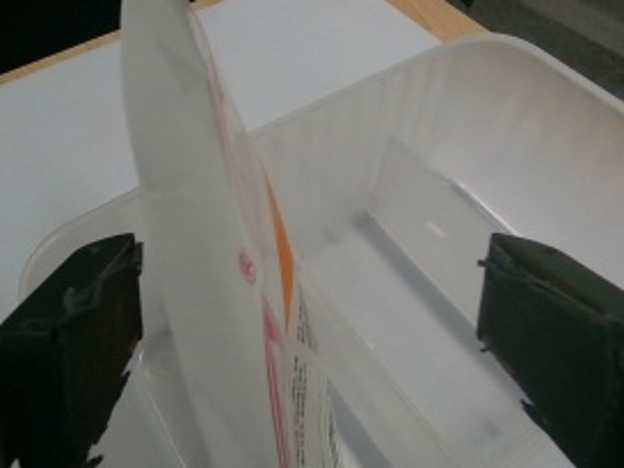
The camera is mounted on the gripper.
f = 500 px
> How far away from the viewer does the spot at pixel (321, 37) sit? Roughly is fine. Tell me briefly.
Around 37 cm.
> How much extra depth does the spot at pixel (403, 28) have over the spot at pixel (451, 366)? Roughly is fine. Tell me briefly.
14 cm behind.
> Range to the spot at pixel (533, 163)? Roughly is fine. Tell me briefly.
25 cm.
